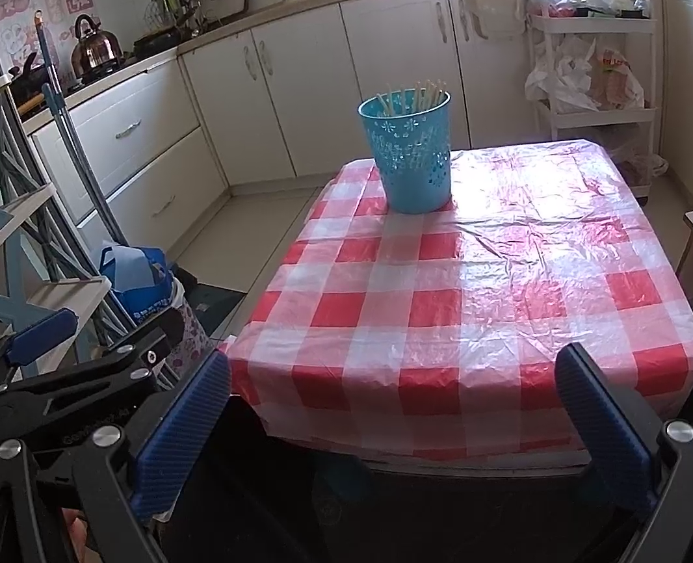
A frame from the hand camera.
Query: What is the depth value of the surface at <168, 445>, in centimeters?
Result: approx. 8.1 cm
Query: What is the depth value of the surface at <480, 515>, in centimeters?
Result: approx. 59.1 cm
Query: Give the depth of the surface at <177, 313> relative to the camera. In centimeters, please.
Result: approx. 18.4 cm
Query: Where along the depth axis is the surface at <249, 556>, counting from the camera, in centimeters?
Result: approx. 30.4 cm
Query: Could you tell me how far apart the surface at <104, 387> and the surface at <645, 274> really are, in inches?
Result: approx. 18.8 in
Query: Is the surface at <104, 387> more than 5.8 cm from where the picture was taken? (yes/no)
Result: yes
